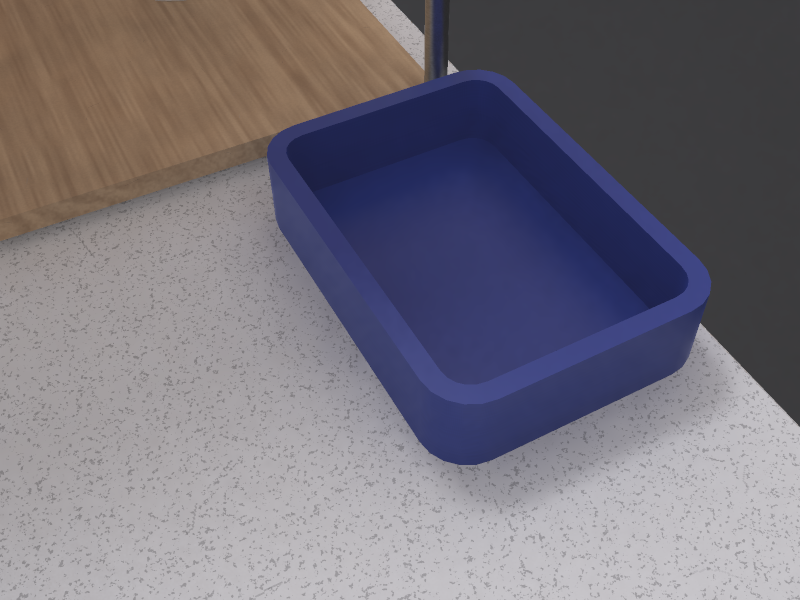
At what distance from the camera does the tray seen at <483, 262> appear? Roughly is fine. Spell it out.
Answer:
Fourteen inches.
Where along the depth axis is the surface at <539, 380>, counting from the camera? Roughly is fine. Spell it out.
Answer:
Eleven inches.
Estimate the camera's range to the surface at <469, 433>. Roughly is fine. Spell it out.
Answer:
Eleven inches.
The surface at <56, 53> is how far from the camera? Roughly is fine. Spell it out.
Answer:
Seventeen inches.
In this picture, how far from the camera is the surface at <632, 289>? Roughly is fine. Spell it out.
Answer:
Thirteen inches.
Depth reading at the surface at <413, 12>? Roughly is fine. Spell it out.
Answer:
Sixty-six inches.
